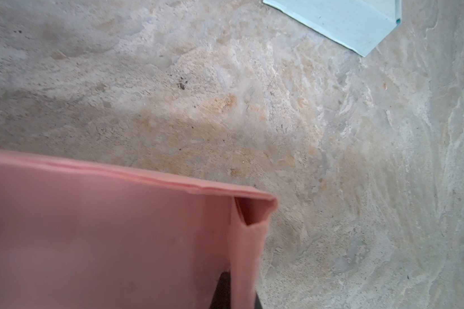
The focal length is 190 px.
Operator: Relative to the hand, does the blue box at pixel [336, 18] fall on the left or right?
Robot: Right.
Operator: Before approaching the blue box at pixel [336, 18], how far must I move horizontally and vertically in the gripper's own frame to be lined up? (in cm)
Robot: Right by 12.1 cm / up by 13.7 cm.
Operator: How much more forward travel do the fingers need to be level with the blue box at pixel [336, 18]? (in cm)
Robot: 20.1 cm.
